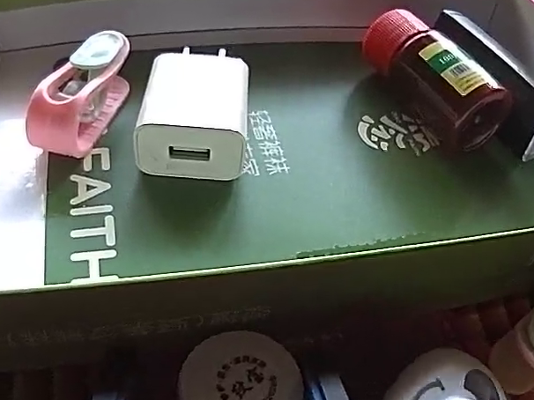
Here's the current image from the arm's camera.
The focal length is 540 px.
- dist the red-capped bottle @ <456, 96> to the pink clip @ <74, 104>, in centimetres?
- Around 12.2 centimetres.
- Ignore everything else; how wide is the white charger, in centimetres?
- That'd be about 3.1 centimetres.
